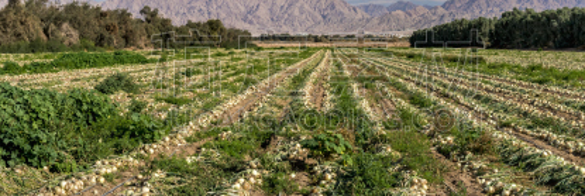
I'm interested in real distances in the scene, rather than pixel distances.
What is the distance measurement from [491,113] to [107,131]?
1015 centimetres

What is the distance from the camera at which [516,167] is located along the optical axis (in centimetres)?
939

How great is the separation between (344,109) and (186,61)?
3079cm

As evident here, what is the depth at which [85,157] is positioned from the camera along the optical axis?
9883 millimetres

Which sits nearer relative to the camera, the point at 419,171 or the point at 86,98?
the point at 419,171

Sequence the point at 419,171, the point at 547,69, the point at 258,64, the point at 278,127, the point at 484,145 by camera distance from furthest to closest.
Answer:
the point at 258,64 → the point at 547,69 → the point at 278,127 → the point at 484,145 → the point at 419,171

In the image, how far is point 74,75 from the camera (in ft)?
95.4

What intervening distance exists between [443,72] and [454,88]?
31.0ft

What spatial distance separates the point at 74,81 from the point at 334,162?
19.3 meters

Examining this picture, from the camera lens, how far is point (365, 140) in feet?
38.4

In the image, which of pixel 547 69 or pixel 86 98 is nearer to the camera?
pixel 86 98

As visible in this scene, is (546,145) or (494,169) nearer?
(494,169)

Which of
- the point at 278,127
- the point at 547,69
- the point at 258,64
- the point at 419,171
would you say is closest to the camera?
the point at 419,171

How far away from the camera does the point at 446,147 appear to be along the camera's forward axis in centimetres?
1085

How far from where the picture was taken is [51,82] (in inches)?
970

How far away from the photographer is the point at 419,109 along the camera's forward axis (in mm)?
16418

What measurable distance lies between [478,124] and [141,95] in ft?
39.9

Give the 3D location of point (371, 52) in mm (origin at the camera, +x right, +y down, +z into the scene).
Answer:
(11064, -6279, 74510)

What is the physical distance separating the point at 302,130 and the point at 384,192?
191 inches

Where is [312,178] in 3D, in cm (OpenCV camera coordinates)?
(35, 138, 934)

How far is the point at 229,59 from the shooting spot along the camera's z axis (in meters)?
45.5

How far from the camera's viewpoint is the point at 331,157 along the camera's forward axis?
33.6ft

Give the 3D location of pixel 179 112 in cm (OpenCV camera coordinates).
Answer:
(-315, 39, 1541)
